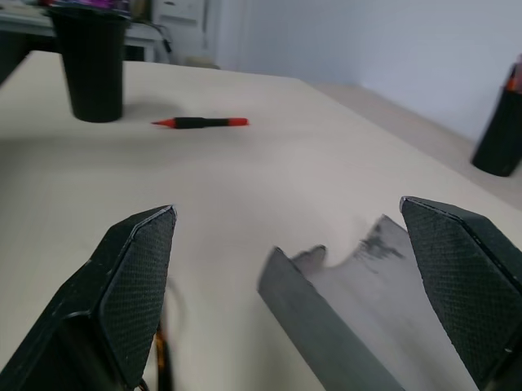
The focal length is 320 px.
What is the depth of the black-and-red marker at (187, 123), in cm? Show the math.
Real size ~ 13.2 cm
Endpoints: (152, 123), (248, 123)
Size in pixels = 248 - 152 = 96 px
Depth = focal length * real size / size in pixels = 320 * 13.2 / 96 = 44.0 cm
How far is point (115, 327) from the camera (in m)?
0.061
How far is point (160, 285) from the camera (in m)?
0.086
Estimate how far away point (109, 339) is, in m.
0.058
